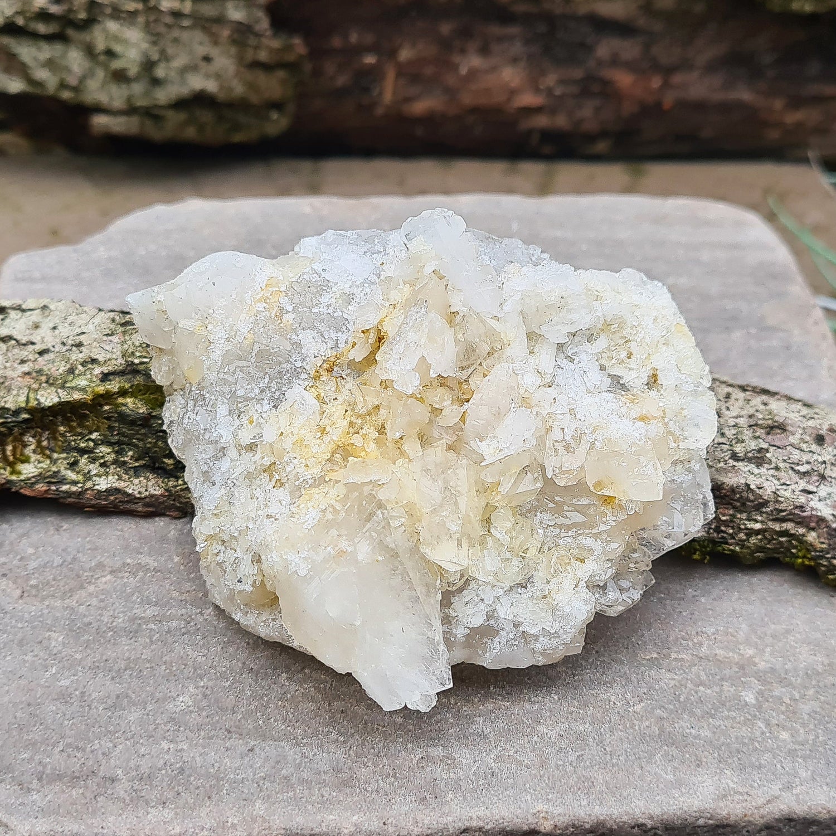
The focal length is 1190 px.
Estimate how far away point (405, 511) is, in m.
0.194
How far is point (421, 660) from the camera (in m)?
0.193
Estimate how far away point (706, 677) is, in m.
0.215
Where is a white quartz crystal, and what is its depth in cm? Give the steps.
Location: (429, 443)
Edge pixels: (165, 409), (709, 485)
Apparent size = √((709 - 165)² + (485 - 409)²) = 549 px
True size ≈ 9.3 cm
Depth = focal length · true size / apparent size = 1190 · 9.3 / 549 = 20.2 cm
